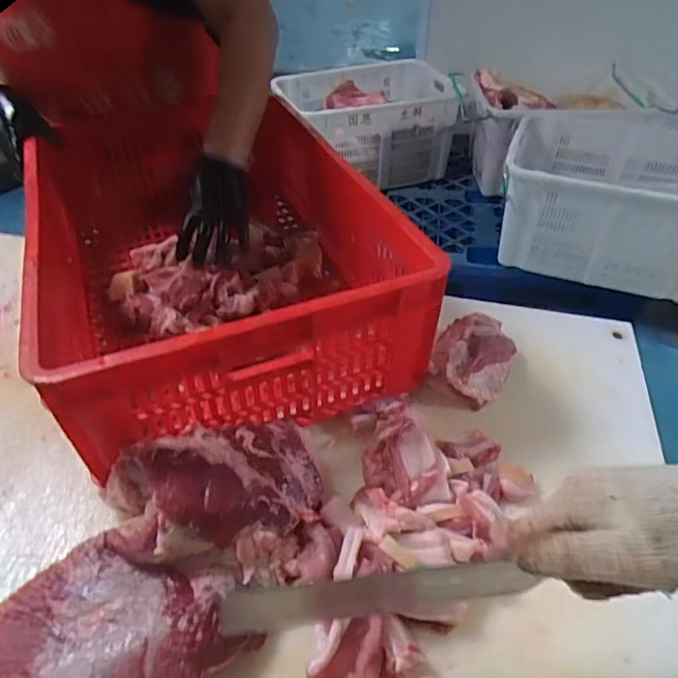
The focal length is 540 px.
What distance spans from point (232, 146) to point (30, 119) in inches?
13.62

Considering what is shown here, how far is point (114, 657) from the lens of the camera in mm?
412

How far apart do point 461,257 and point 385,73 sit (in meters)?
0.991

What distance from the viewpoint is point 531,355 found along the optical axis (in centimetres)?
71.0

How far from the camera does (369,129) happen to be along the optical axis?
2087 mm

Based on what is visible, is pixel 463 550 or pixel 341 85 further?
pixel 341 85

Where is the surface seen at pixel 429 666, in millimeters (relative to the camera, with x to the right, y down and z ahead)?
(74, 269, 442)

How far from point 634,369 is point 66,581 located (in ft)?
2.213

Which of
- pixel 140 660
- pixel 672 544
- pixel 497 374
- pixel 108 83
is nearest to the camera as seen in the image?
pixel 672 544

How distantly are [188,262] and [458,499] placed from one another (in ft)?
1.506

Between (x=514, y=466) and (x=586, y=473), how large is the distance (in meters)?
0.236

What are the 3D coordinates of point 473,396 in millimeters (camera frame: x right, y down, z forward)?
(160, 68, 637)

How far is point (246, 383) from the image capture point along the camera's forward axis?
541 mm

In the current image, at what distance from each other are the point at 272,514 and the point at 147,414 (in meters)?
0.155

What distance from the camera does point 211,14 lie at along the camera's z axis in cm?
82.8

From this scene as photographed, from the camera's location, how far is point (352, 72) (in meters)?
2.354

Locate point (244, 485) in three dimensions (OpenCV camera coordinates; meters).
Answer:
(-0.087, 0.135, 0.497)

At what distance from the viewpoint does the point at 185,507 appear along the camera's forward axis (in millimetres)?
457

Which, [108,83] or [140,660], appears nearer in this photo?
[140,660]

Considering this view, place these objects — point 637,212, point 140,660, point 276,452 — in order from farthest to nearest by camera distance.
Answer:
1. point 637,212
2. point 276,452
3. point 140,660

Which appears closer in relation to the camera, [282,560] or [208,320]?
[282,560]

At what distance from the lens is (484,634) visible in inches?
18.32

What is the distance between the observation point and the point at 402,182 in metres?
2.241
